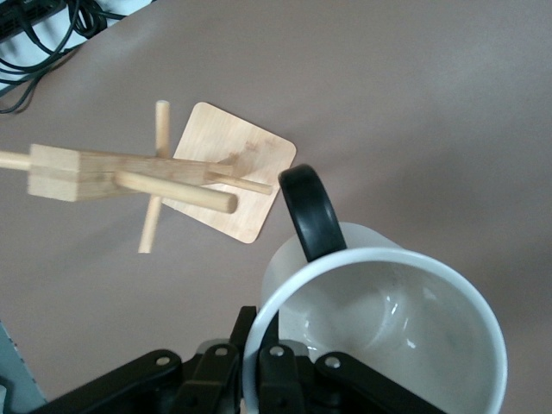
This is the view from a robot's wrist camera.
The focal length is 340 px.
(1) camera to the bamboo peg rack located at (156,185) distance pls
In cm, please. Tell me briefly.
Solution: Estimated at 17.5 cm.
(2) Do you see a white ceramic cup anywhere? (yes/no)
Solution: yes
